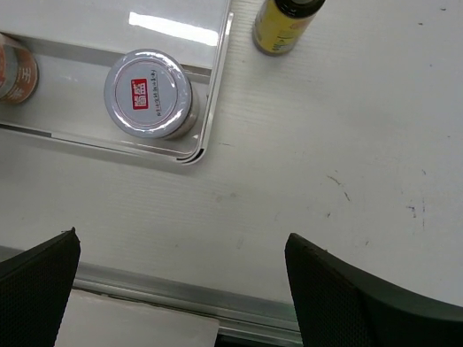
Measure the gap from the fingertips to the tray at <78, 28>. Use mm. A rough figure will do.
281 mm
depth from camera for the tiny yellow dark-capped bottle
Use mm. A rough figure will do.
223 mm
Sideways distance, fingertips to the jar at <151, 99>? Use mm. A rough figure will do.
26 mm left
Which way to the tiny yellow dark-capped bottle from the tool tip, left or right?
right
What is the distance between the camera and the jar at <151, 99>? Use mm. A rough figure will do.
245 mm
